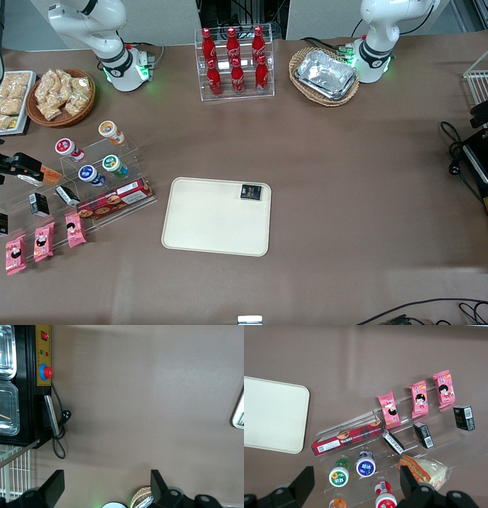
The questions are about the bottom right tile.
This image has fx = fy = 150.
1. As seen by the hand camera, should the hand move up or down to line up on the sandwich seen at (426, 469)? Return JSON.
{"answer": "down"}
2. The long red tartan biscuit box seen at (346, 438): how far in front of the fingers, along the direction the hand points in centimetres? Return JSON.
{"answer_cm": 30.5}
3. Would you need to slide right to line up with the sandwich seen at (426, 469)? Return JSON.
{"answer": true}
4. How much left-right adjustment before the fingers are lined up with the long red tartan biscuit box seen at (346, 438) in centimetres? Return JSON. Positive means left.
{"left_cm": 5.8}
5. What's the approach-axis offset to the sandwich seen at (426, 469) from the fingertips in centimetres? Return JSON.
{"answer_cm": 19.7}
